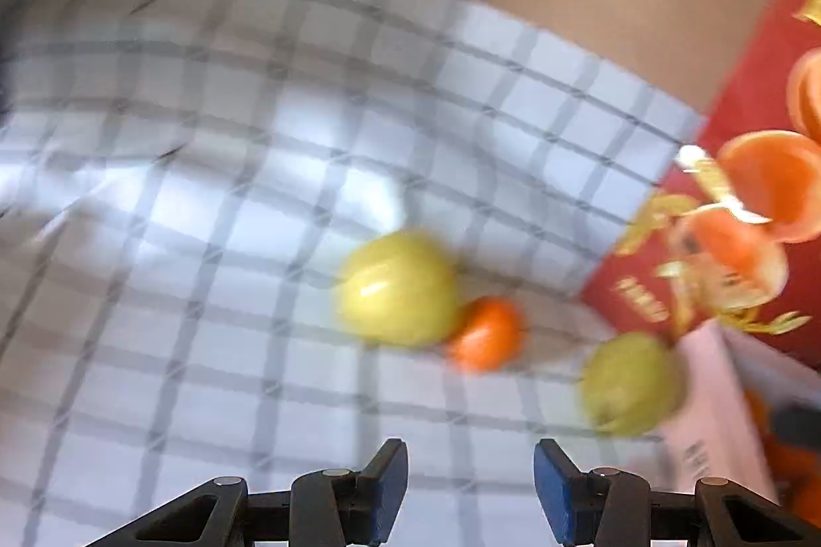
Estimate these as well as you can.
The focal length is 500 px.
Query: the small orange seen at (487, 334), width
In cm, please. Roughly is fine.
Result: 4
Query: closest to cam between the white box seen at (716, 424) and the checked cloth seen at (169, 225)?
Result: checked cloth
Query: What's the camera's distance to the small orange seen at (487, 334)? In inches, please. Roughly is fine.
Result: 10
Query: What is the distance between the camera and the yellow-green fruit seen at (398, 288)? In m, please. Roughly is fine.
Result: 0.23
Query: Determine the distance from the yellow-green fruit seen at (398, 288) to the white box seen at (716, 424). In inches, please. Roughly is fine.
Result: 8
